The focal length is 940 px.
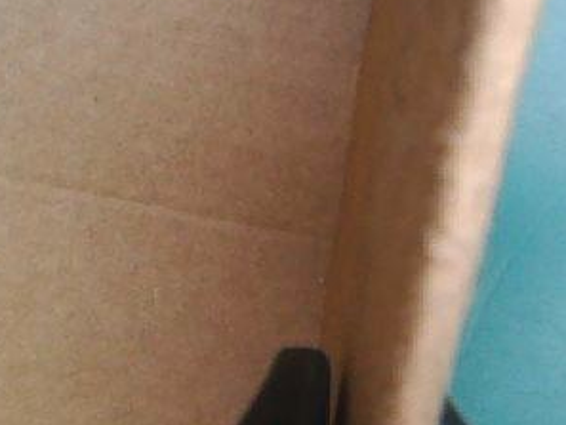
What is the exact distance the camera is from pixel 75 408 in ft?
0.604

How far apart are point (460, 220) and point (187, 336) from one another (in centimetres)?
11.1

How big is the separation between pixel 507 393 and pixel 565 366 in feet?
0.039

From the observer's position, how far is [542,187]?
0.557ft

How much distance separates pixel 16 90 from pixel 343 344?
83 mm

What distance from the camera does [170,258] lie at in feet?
0.569

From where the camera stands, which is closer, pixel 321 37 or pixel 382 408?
pixel 382 408

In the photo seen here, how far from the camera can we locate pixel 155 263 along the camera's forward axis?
0.571 ft

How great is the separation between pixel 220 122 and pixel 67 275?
0.134ft

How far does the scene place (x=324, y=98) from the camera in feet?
0.528

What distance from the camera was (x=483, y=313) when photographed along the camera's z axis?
177mm

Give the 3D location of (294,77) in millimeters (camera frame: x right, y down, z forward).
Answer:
(2, -23, 161)

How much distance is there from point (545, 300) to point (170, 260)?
0.230 feet

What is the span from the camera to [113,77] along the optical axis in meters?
0.165

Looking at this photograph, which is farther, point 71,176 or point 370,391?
point 71,176

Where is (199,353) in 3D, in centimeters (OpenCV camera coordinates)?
(-1.5, 2.6, 17.8)

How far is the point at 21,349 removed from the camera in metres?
0.182

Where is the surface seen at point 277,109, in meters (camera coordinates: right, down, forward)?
(-0.001, -0.018, 0.163)

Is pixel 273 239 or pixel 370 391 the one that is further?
pixel 273 239

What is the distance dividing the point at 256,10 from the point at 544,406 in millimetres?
92

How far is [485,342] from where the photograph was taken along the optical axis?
0.584 ft
